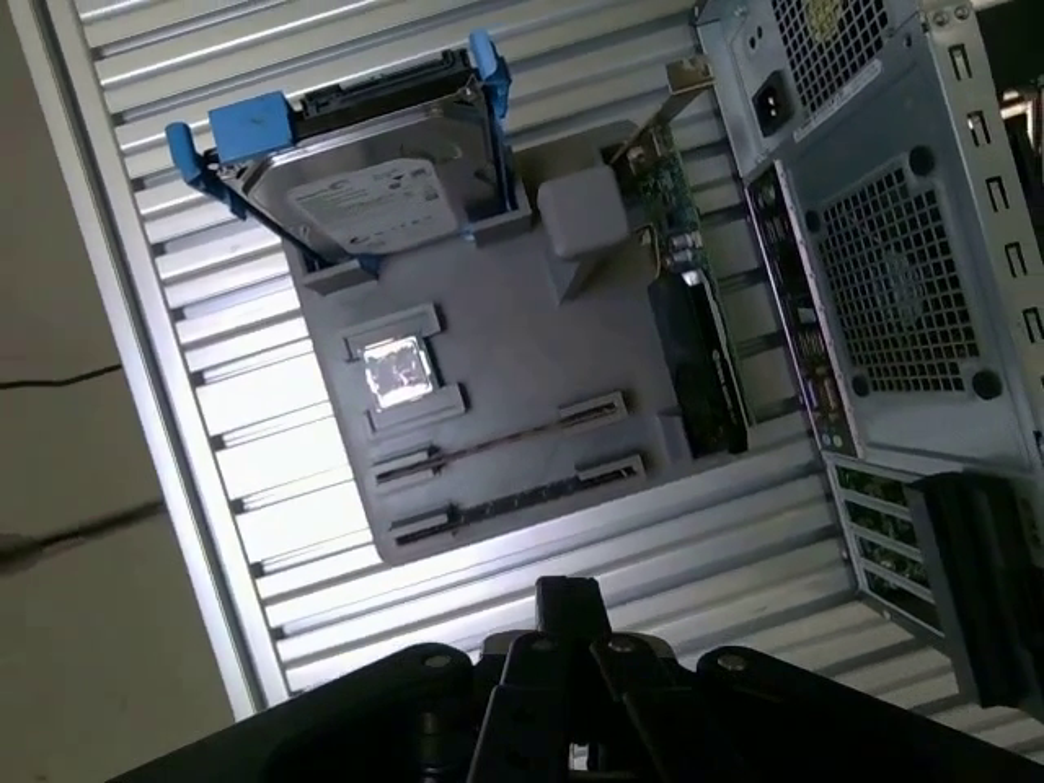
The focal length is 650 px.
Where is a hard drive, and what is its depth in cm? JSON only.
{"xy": [367, 181], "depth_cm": 26.2}
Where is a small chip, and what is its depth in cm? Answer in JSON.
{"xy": [395, 369], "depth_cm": 35.9}
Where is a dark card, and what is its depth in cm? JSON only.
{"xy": [702, 367], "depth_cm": 30.6}
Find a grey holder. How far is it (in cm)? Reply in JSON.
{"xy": [508, 349], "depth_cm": 37.0}
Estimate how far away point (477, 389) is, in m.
0.370
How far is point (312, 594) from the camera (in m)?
0.381
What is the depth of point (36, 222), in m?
1.178
